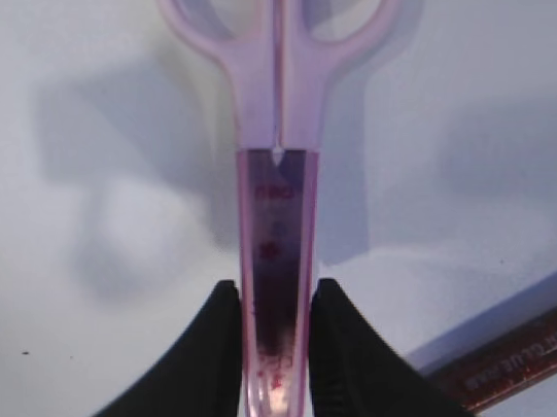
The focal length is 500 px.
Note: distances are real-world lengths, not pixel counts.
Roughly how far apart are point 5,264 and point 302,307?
8.9 cm

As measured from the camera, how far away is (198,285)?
0.15 m

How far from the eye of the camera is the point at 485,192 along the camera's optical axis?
0.449ft

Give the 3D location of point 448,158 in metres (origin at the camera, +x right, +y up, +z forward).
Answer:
(0.045, 0.013, 0.133)

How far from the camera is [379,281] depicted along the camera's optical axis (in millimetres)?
149

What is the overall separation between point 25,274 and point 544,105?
0.15 m

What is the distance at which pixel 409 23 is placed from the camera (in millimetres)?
118

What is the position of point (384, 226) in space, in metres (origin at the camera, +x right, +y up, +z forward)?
(0.030, -0.005, 0.141)

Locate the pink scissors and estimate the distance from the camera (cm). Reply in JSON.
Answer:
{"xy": [276, 218], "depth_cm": 10.4}

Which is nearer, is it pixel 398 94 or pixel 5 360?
pixel 398 94

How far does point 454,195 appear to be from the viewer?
0.449 ft

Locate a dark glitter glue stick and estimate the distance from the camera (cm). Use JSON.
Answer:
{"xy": [533, 357], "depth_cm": 14.7}

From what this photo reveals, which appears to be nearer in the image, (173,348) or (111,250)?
(173,348)

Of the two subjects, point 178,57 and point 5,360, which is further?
point 5,360

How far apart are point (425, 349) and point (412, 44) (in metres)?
0.09

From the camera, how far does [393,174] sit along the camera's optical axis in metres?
0.13

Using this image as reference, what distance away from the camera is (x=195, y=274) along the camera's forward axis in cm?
14.7

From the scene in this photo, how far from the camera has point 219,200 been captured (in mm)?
137
